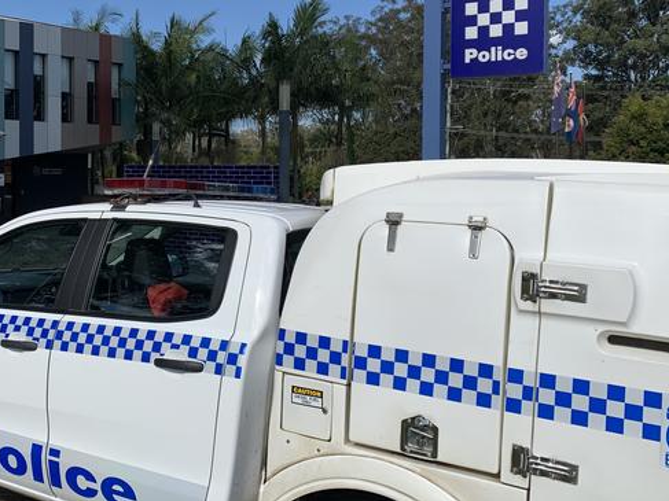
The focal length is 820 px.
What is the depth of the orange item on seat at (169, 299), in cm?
338.3
